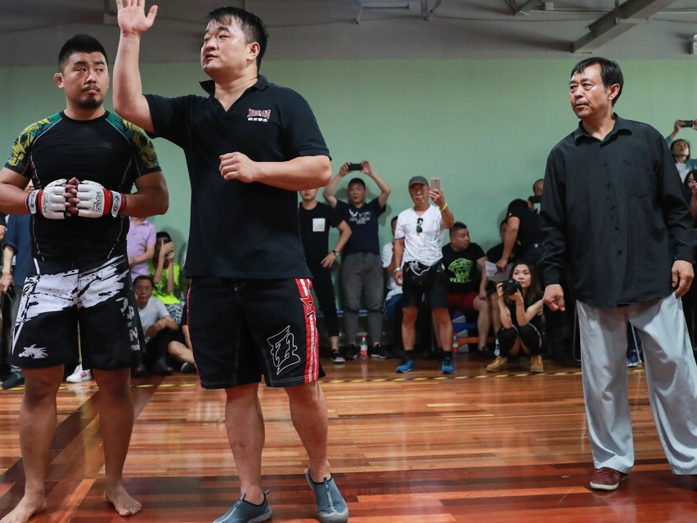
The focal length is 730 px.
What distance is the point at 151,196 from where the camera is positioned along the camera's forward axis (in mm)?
2735

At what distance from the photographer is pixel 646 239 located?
2.87 m

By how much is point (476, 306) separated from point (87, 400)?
4032 mm

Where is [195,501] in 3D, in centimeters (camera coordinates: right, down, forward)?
(-58, 91, 278)

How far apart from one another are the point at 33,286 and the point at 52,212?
0.30 m

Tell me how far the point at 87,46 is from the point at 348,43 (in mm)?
6314

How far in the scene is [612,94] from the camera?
2.95 meters

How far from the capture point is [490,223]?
8650mm

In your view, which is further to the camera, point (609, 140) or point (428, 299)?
point (428, 299)

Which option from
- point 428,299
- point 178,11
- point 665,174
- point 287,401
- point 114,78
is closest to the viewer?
point 114,78

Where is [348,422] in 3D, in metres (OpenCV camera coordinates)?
(0.00, 0.92, 4.20)

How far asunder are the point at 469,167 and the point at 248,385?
6.62 meters

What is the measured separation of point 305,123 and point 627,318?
1546 mm

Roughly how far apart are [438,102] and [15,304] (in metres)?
5.13

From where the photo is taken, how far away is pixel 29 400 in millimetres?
2622

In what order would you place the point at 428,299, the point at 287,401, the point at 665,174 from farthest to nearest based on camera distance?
the point at 428,299 > the point at 287,401 > the point at 665,174

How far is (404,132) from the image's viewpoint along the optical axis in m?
8.65

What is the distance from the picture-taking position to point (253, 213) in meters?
2.39

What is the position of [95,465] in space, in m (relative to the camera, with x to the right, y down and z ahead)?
(-1.14, 0.92, 3.29)

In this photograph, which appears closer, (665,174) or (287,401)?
(665,174)

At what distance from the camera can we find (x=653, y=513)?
253cm

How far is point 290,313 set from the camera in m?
2.41
